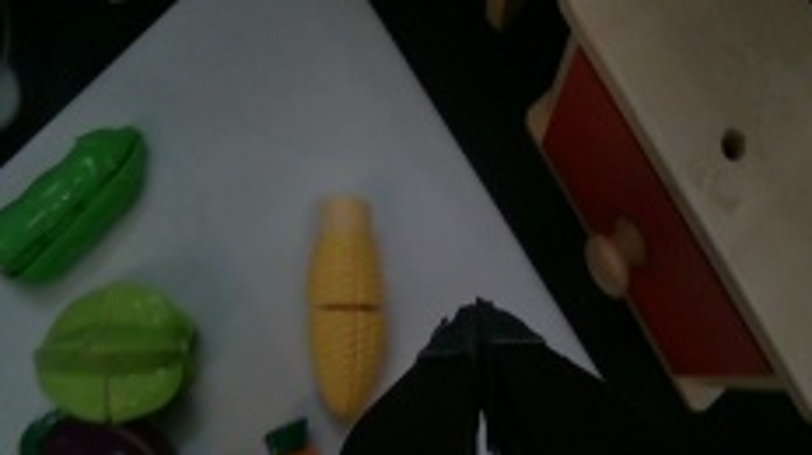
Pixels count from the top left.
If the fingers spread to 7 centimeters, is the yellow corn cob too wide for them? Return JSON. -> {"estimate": false}
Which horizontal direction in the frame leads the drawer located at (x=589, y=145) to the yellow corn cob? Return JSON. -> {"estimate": "left"}
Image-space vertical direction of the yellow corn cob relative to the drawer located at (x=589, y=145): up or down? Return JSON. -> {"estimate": "down"}
